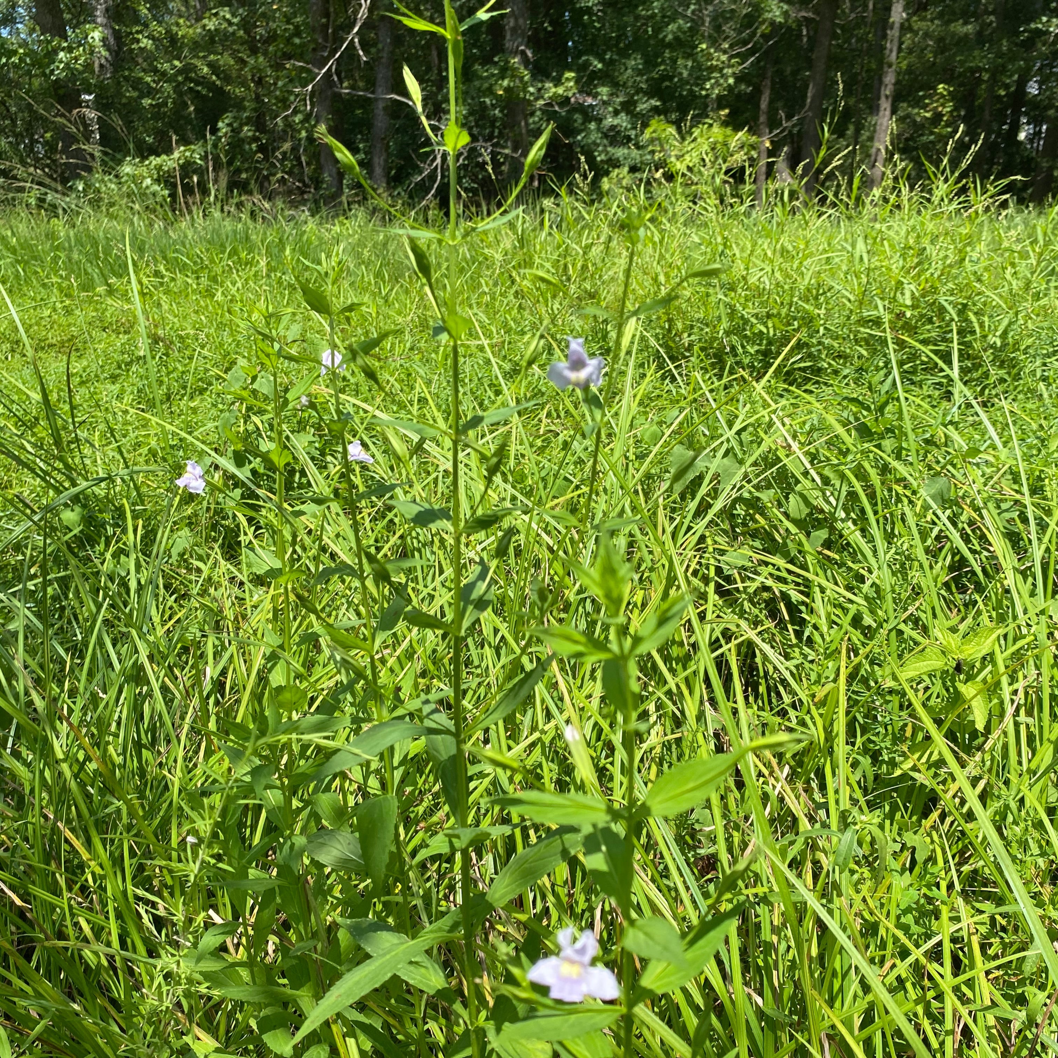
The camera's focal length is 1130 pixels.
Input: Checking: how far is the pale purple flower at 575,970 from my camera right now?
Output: Its depth is about 33.4 cm.
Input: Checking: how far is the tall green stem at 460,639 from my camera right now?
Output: Its depth is about 45.3 cm.
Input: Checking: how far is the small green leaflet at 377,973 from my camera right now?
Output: Its depth is about 41.1 cm.
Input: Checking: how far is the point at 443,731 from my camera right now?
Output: Its depth is about 44.6 cm.
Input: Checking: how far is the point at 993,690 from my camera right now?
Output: Its depth is about 65.6 cm.
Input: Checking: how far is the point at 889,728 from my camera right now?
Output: Its depth is about 66.8 cm.
